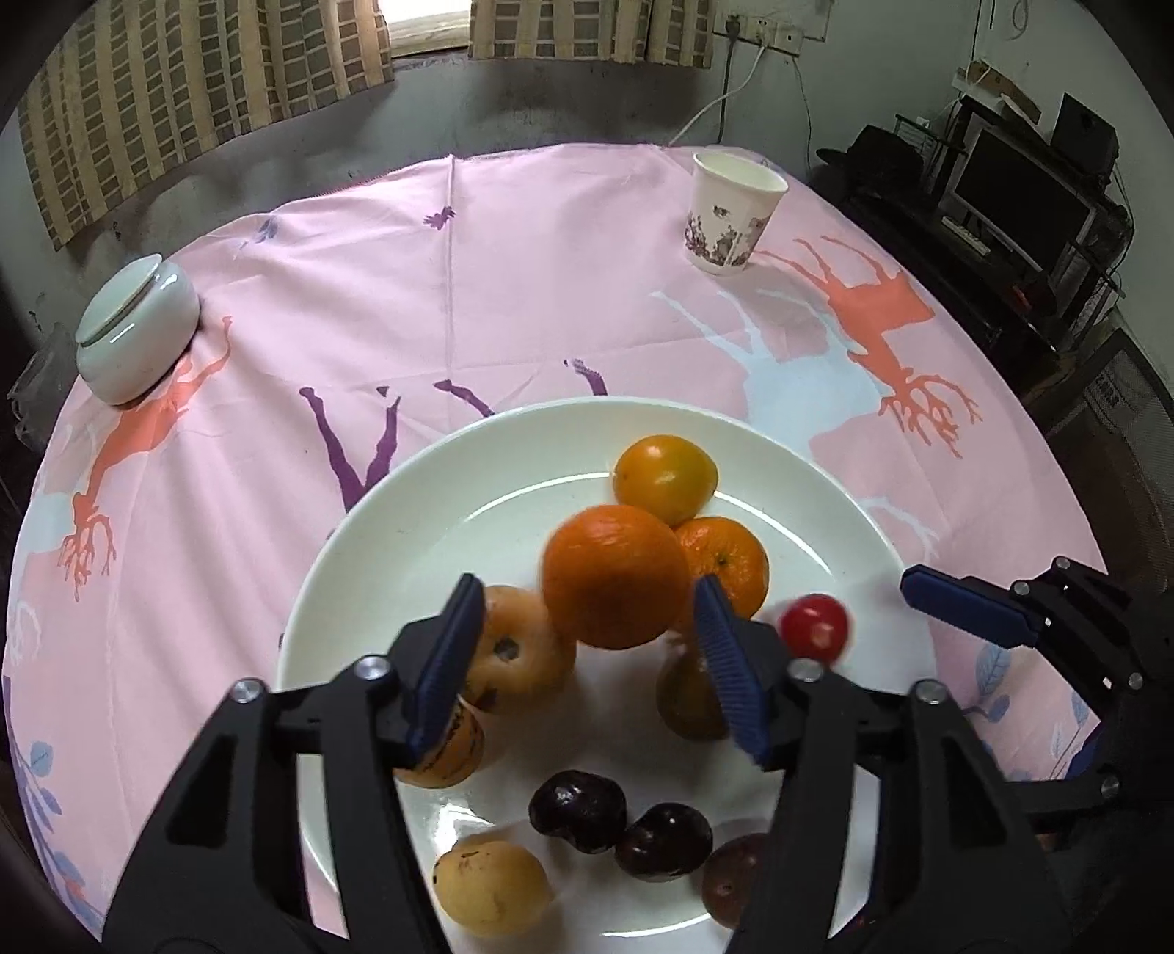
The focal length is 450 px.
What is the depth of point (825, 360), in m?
0.261
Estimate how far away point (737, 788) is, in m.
0.135
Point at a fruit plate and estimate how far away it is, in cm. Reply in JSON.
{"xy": [478, 501], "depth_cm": 18.1}
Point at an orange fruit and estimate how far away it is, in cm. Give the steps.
Location: (613, 564)
Endpoints: (541, 577), (689, 577)
Size in pixels = 689 - 541 = 148 px
Real size ~ 4.5 cm
Distance from the camera = focal length * real size / size in pixels = 450 * 4.5 / 148 = 13.7 cm
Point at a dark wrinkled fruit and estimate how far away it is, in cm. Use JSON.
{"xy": [580, 809], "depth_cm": 11.2}
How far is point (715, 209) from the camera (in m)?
0.271
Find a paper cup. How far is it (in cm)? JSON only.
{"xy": [735, 194], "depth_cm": 25.2}
